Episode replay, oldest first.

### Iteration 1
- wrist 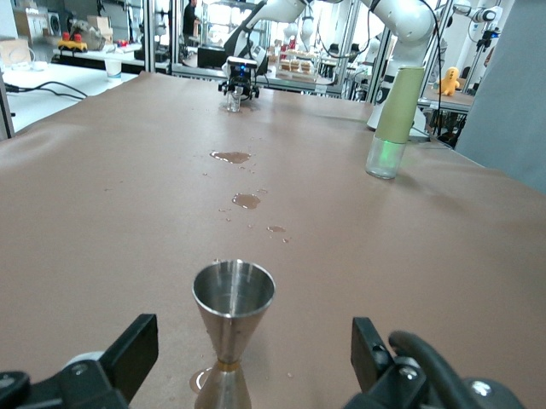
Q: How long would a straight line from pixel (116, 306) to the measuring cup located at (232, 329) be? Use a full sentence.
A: From pixel (116, 306) to the measuring cup located at (232, 329) it is 0.188 meters.
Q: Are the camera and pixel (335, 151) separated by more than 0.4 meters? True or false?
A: true

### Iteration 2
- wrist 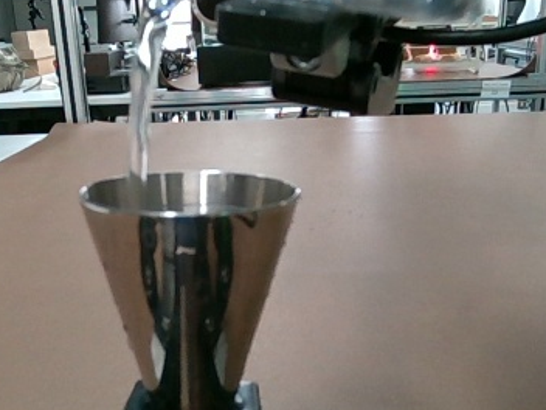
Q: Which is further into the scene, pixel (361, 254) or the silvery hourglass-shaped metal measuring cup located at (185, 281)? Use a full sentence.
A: Out of pixel (361, 254) and the silvery hourglass-shaped metal measuring cup located at (185, 281), the one further from the camera is pixel (361, 254).
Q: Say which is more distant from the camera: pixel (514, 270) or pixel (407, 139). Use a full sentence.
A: Between pixel (407, 139) and pixel (514, 270), the one that lies farther from the camera is pixel (407, 139).
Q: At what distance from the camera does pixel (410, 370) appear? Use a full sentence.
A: The camera depth at pixel (410, 370) is 0.359 meters.
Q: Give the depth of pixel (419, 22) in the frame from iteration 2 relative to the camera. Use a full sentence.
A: Pixel (419, 22) in the frame from iteration 2 lies at roughly 0.182 meters from the camera.

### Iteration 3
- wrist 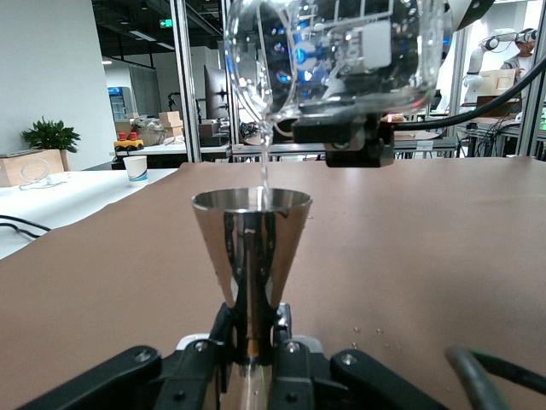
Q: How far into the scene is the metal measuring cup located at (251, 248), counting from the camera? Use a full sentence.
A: The metal measuring cup located at (251, 248) sits 0.111 meters from the camera.
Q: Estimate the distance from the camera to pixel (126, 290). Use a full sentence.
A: The camera is separated from pixel (126, 290) by 0.394 meters.
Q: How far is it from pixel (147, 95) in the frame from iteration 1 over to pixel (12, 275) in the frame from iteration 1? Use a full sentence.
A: From pixel (147, 95) in the frame from iteration 1 to pixel (12, 275) in the frame from iteration 1 it is 0.991 meters.
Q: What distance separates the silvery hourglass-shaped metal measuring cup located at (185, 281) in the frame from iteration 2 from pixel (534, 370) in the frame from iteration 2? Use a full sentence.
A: Measured in 3D, the distance from the silvery hourglass-shaped metal measuring cup located at (185, 281) in the frame from iteration 2 to pixel (534, 370) in the frame from iteration 2 is 0.310 meters.
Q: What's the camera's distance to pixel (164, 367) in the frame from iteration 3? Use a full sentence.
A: The camera is separated from pixel (164, 367) in the frame from iteration 3 by 0.113 meters.
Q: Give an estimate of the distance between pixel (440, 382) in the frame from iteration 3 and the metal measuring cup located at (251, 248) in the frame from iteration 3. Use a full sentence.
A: A string stretched from pixel (440, 382) in the frame from iteration 3 to the metal measuring cup located at (251, 248) in the frame from iteration 3 would measure 0.222 meters.
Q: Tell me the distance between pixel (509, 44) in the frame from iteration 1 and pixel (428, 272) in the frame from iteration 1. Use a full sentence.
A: A string stretched from pixel (509, 44) in the frame from iteration 1 to pixel (428, 272) in the frame from iteration 1 would measure 1.804 meters.
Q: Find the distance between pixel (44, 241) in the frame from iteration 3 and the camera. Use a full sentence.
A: Pixel (44, 241) in the frame from iteration 3 is at a depth of 0.563 meters.
